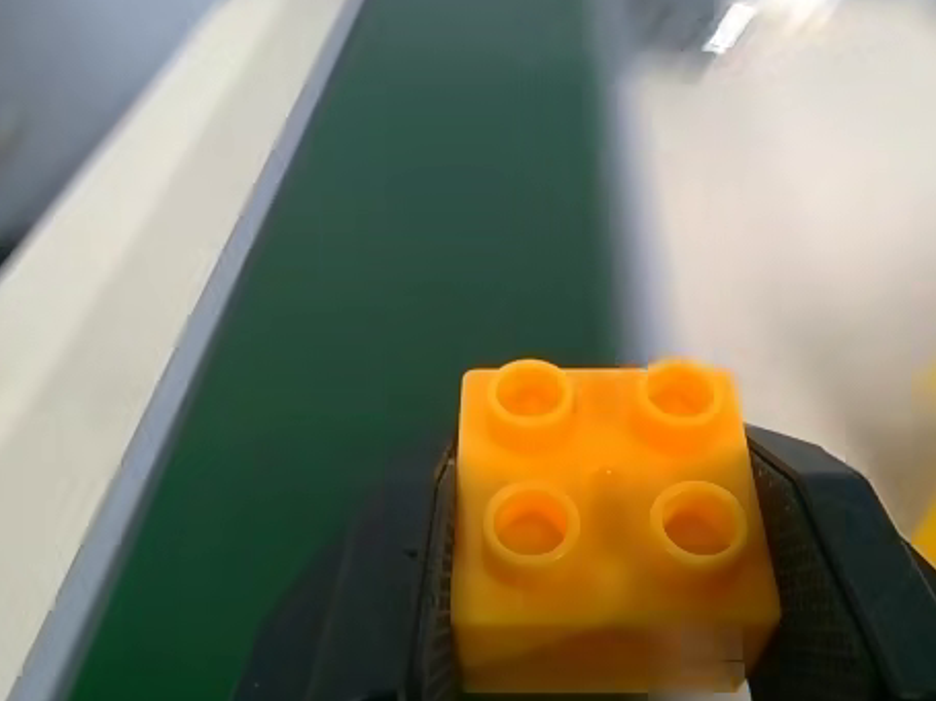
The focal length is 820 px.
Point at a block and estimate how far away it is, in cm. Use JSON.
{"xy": [614, 570], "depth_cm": 8.0}
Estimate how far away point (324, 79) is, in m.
0.212
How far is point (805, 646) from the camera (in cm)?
7.1
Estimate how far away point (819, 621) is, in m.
0.068
